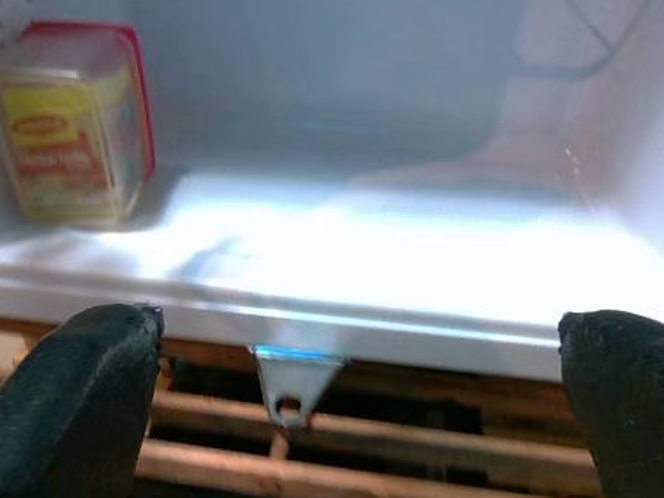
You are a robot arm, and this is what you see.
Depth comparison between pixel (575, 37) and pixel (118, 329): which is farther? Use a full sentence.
Measured from the camera, the farther of pixel (575, 37) and pixel (118, 329) is pixel (575, 37).

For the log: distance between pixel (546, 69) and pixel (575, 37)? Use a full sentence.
Measured point to point, pixel (546, 69) and pixel (575, 37) are 2.6 cm apart.

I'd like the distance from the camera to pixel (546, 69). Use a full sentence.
Measured from the camera, pixel (546, 69) is 40.5 cm away.

